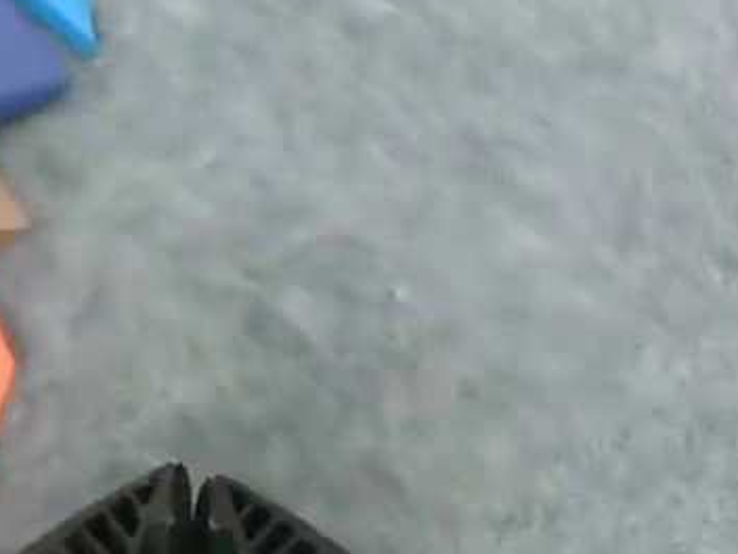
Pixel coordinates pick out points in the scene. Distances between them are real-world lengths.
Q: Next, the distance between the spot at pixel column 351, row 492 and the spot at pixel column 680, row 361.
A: 122 mm
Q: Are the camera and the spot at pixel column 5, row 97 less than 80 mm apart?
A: No
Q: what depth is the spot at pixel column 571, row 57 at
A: 296 mm
